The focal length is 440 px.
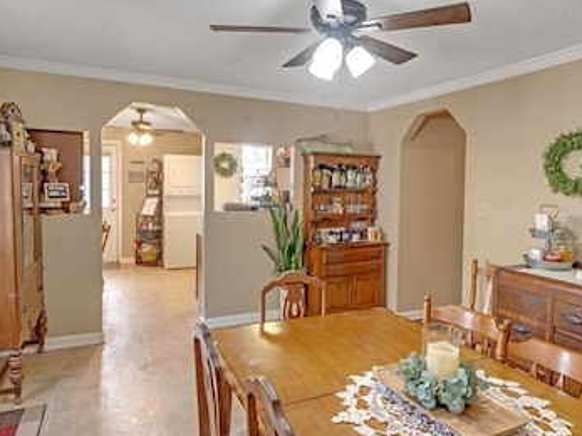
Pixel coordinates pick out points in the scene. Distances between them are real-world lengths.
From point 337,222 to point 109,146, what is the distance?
457cm

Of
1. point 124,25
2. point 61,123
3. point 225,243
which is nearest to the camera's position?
point 124,25

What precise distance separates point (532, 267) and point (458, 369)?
1.90 meters

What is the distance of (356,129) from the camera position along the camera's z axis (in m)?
5.04

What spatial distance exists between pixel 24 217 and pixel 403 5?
285 centimetres

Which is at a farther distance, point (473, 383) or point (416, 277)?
point (416, 277)

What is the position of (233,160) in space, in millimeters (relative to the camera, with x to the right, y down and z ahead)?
(-770, -819, 6099)

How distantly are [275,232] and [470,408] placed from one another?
334cm

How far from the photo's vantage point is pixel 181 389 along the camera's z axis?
10.5 ft

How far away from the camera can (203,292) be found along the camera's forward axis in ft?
14.6

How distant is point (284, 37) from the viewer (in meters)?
2.78

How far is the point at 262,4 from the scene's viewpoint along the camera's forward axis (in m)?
2.25

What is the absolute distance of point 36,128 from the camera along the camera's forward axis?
3.72 m

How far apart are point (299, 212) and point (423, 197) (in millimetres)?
1384

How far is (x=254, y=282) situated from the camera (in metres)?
4.59

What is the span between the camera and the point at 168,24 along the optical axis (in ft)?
8.61

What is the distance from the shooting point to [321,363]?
178 centimetres

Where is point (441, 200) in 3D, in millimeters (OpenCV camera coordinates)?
(1720, -209, 4855)

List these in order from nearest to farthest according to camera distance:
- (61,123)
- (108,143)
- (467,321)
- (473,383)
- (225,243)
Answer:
(473,383), (467,321), (61,123), (225,243), (108,143)

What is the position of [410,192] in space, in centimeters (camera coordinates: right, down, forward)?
(131, -29, 468)

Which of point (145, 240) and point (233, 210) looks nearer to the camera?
point (233, 210)

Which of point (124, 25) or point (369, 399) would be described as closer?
point (369, 399)

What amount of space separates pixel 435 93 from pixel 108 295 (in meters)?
4.55
